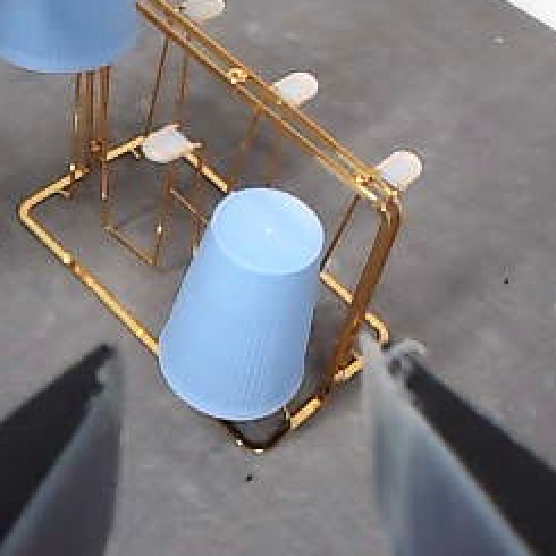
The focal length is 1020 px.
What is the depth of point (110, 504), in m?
0.116
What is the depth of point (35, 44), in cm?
49.2
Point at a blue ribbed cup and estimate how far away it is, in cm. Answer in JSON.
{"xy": [237, 332], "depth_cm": 50.0}
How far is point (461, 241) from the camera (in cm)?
71.5
